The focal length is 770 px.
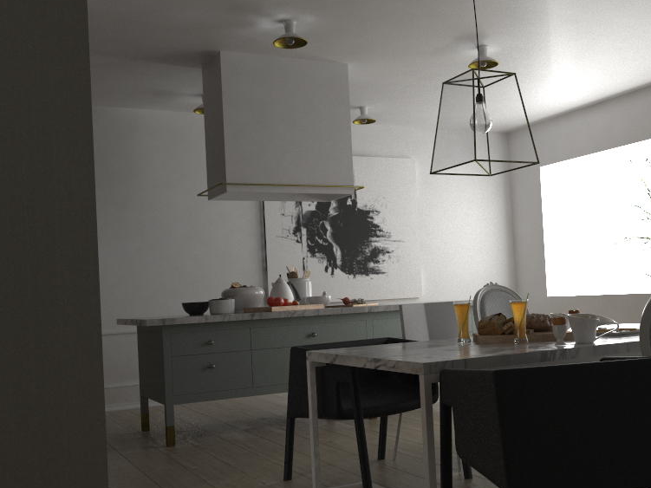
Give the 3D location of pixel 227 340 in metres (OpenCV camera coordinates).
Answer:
(-0.57, 0.56, 4.49)

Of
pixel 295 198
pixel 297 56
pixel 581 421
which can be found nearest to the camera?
pixel 581 421

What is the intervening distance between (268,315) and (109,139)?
8.08ft

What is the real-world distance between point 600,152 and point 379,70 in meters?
2.47

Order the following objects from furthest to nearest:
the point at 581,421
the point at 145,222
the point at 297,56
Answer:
1. the point at 145,222
2. the point at 297,56
3. the point at 581,421

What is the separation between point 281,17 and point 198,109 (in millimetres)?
1764

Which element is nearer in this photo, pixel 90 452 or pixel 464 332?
pixel 90 452

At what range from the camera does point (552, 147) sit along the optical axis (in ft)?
23.8

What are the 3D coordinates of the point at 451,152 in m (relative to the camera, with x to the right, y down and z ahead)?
(0.49, -0.35, 2.98)

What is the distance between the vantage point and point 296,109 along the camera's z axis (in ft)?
16.7

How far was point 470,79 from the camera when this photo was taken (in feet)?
9.58

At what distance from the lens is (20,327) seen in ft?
2.31

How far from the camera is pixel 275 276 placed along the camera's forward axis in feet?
21.7

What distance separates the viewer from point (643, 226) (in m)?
6.79

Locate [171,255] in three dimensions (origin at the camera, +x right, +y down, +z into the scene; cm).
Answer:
(-125, 9, 627)

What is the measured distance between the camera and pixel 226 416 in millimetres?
5320

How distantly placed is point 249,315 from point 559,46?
2711mm

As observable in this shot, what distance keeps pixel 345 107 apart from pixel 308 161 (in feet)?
1.59

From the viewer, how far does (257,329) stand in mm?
4567

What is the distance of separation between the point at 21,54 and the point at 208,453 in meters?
3.57

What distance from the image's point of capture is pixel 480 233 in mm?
7621

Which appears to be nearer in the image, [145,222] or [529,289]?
[145,222]
